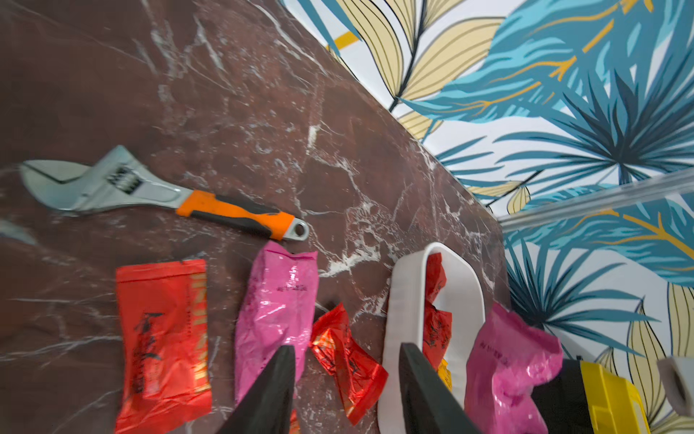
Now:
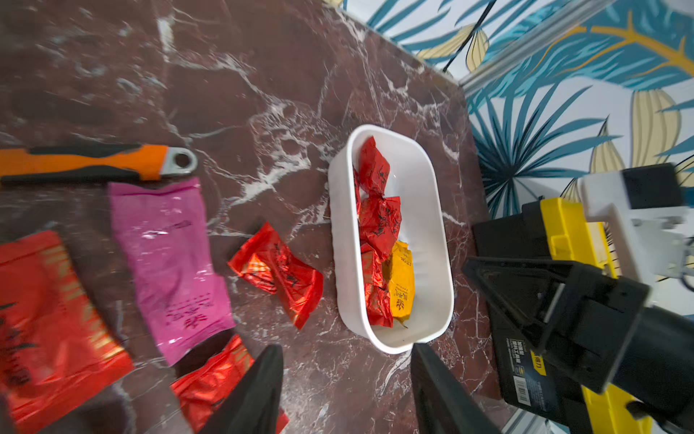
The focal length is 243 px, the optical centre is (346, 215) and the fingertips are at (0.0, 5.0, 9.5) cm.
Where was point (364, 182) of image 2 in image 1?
[427, 291]
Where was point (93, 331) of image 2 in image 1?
[199, 361]
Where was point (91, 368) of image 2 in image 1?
[182, 398]
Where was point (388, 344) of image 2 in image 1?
out of view
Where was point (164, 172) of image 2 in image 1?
[286, 236]
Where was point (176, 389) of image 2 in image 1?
out of view
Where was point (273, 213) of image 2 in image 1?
[345, 294]
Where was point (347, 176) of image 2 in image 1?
[419, 283]
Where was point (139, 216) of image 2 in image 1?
[275, 271]
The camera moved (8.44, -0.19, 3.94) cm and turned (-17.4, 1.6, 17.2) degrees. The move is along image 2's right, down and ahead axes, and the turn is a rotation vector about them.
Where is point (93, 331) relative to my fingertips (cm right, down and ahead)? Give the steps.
In image 1: (199, 361)
Lens distortion: small
With the camera's turn undone = (199, 361) rotated by (17.4, -1.6, -17.2) degrees = (245, 307)
Shift in x = 245 - 93 = 152 px
Pixels from centre = 245 - 346 = -101 px
Depth = (focal length * move right - pixels from centre * move ahead) / shift = (243 * 8.44 - (-101) * 3.94) / 152 = (2050.92 - (-397.94)) / 152 = 2448.86 / 152 = 16.1 cm
Right of the camera ~ -16.8 cm
Down from the camera ~ 7.2 cm
Offset = (right, down, depth) - fingertips = (-16.8, 7.2, 16.1) - (0.0, 5.0, 9.5) = (-16.8, 2.2, 6.6) cm
If I closed now, would that point be between the fingertips? no
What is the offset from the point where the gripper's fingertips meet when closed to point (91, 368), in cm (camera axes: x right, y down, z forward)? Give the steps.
In image 1: (182, 398)
Lens distortion: small
With the camera's turn undone = (182, 398) rotated by (17.4, -1.6, -17.2) degrees = (244, 336)
Shift in x = 244 - 91 = 153 px
Pixels from centre = 244 - 346 = -102 px
Depth = (focal length * move right - pixels from centre * move ahead) / shift = (243 * 8.44 - (-102) * 3.94) / 153 = (2050.92 - (-401.88)) / 153 = 2452.8 / 153 = 16.0 cm
Right of the camera ~ -16.8 cm
Down from the camera ~ 9.4 cm
Offset = (right, down, depth) - fingertips = (-16.8, 9.4, 16.0) - (0.0, 5.0, 9.5) = (-16.8, 4.4, 6.5) cm
If I closed now, would that point be between the fingertips? no
